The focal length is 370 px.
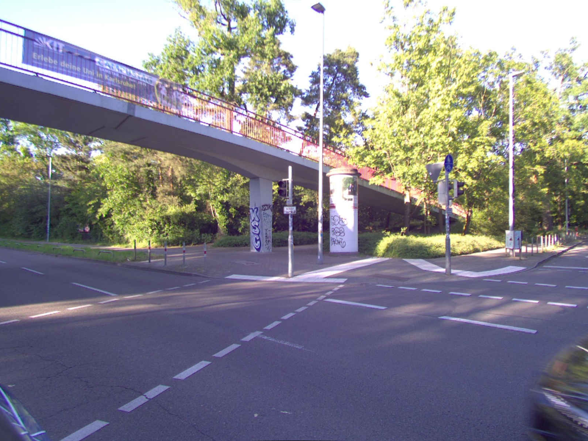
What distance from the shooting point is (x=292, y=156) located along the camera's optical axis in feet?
61.4

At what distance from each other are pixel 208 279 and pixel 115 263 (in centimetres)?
659

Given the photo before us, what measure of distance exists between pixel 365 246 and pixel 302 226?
16.7 meters

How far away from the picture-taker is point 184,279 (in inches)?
459

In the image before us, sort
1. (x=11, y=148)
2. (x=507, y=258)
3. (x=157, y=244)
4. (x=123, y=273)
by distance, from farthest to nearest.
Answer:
(x=11, y=148) → (x=157, y=244) → (x=507, y=258) → (x=123, y=273)

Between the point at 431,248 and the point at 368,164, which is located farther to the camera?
the point at 368,164

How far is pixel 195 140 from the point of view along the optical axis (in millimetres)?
15218

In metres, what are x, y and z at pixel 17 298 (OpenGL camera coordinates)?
(-5.98, -1.64, -8.03)

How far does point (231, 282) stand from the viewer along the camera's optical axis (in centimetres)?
1129

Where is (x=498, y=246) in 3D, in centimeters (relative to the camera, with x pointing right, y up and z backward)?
(1285, -158, -2290)

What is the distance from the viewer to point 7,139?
55891mm

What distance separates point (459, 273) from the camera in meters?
12.6

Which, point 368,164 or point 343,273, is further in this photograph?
point 368,164

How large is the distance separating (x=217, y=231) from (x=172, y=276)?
1691cm

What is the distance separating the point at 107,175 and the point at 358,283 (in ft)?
74.9

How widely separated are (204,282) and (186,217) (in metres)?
17.5

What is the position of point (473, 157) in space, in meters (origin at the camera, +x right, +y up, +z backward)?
(8.75, 2.98, -17.77)

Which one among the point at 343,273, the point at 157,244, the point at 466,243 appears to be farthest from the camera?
the point at 157,244

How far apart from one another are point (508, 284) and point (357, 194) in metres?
8.25

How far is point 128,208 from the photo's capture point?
1075 inches

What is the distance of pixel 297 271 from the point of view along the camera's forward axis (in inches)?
514

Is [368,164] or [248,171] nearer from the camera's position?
[248,171]

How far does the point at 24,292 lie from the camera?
8881 mm
